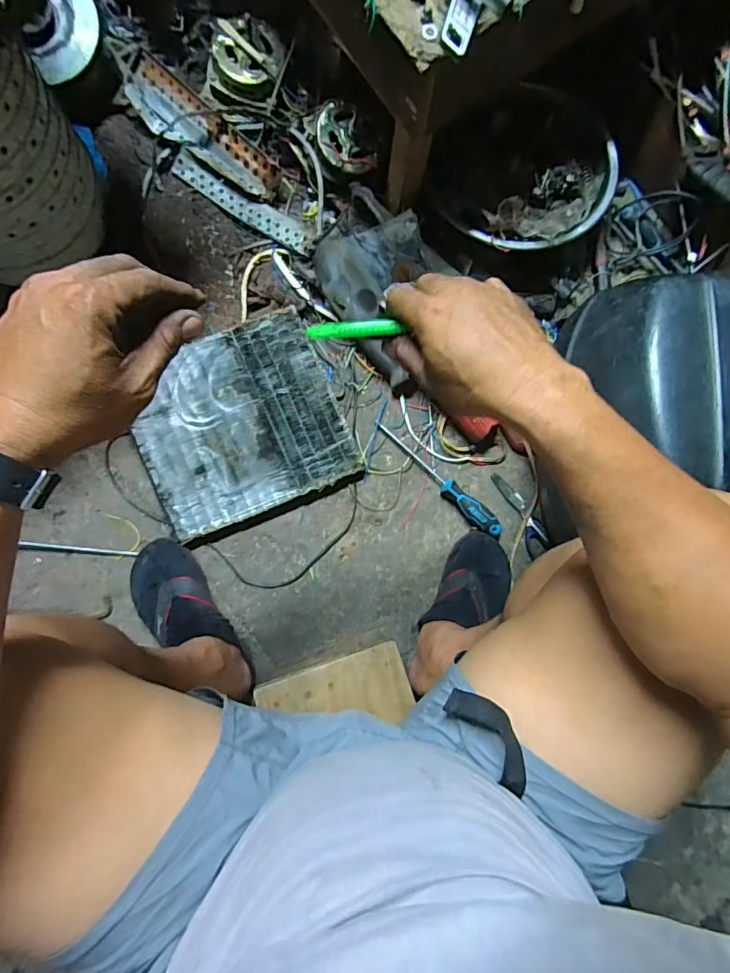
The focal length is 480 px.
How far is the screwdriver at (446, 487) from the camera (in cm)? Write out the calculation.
Edge pixels: (377, 428), (501, 533)
Physical span across the line of sight ≈ 25.7 cm
Span in pixels = √((501 - 377)² + (533 - 428)²) = 162 px
Depth = focal length × physical span / span in pixels = 480 × 25.7 / 162 = 76.1 cm
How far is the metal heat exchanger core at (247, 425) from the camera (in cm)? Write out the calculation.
Edge pixels: (143, 465), (329, 385)
Physical span across the line of sight ≈ 31.3 cm
Span in pixels = √((329 - 143)² + (465 - 385)²) = 202 px
Depth = focal length × physical span / span in pixels = 480 × 31.3 / 202 = 74.4 cm
